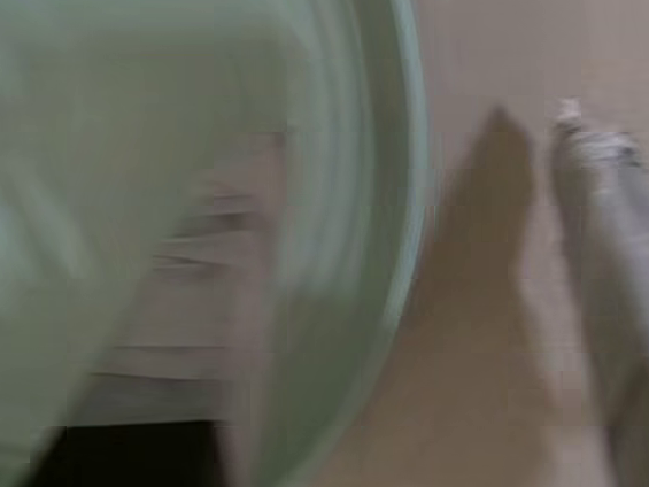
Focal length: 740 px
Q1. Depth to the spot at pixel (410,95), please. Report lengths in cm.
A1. Close to 13.7 cm.

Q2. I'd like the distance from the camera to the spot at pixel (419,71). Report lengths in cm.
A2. 14.1 cm, roughly.

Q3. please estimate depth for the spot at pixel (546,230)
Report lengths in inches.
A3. Looks like 5.7 in.

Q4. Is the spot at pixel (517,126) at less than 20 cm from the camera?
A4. Yes.

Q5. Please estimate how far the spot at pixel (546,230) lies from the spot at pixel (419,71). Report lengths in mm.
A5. 40 mm or so.

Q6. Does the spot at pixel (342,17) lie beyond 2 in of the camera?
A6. Yes.

